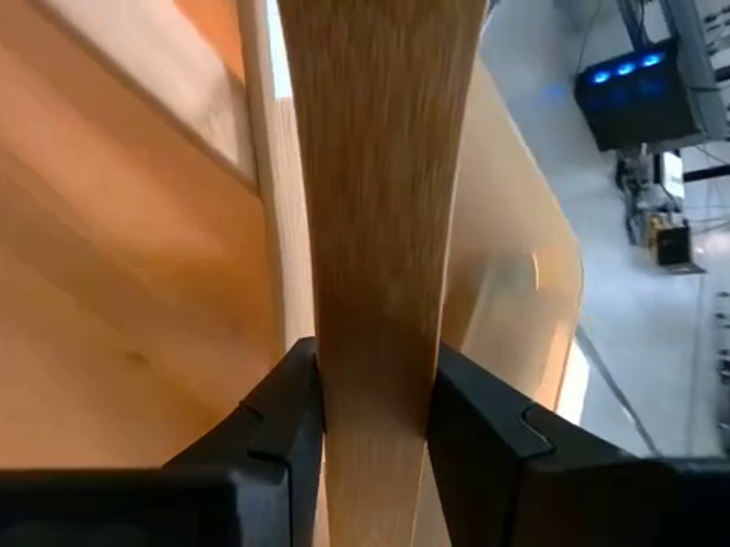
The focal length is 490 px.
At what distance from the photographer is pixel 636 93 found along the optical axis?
2.774m

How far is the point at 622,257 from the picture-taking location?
10.780ft

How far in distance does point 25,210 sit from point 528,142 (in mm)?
2525

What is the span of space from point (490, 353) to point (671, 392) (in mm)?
4285

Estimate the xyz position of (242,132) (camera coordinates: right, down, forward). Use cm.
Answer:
(-3.1, -3.6, 12.4)

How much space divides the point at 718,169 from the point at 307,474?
14.691 feet

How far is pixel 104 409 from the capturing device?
0.451 ft

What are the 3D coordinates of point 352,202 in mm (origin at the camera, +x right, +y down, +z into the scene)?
(-2, -10, 71)

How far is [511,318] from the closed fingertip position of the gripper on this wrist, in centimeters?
15.7

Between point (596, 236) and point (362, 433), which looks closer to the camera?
point (362, 433)

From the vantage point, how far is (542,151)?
252.7cm

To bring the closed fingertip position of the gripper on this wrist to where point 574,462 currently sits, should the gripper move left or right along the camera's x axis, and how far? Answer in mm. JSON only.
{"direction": "right", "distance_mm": 22}

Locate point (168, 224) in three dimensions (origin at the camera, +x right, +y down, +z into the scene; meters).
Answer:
(-0.064, -0.016, 0.156)

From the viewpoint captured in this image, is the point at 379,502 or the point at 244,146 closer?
the point at 379,502

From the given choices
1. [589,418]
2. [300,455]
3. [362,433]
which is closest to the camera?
[300,455]

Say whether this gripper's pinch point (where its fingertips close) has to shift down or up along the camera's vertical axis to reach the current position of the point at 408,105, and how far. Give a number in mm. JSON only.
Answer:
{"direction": "up", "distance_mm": 40}

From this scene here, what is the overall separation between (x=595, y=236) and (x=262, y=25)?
316.1 centimetres

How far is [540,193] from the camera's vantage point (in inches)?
8.95

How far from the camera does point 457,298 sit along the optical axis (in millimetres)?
255

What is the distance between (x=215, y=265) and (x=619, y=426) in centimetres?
336.5

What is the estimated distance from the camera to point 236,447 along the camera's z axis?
6.0 centimetres

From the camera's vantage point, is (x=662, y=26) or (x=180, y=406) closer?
(x=180, y=406)

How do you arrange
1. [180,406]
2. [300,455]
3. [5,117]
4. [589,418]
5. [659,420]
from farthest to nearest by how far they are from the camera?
[659,420] > [589,418] > [180,406] > [5,117] > [300,455]

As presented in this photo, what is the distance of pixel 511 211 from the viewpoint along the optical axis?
236 mm

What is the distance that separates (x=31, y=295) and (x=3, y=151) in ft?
0.129

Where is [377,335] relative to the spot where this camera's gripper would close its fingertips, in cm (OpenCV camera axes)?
(-0.1, -0.8, -2.8)

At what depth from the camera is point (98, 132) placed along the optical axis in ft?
0.466
